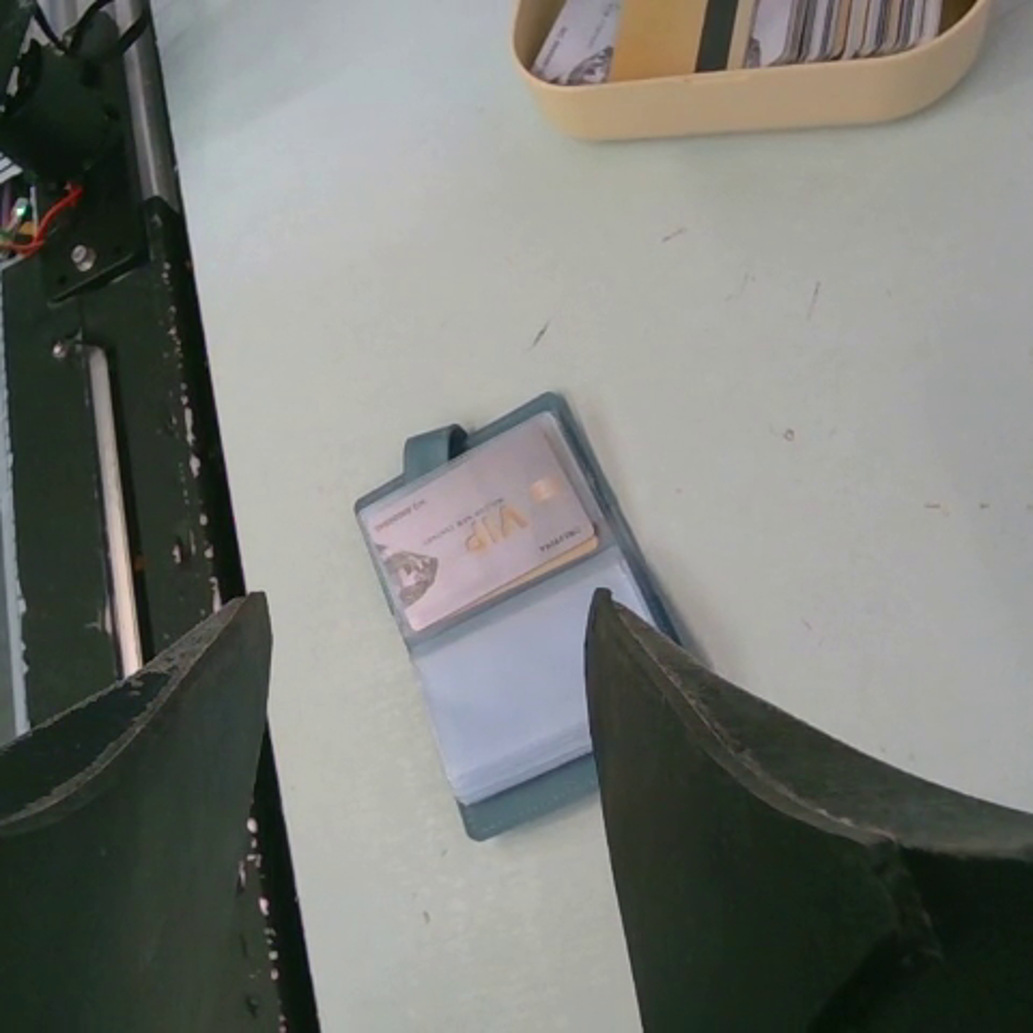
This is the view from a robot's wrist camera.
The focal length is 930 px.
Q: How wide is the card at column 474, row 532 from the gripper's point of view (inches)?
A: 2.2 in
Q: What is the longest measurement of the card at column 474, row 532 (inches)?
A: 3.5 in
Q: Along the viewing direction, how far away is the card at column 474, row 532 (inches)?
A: 15.1 in
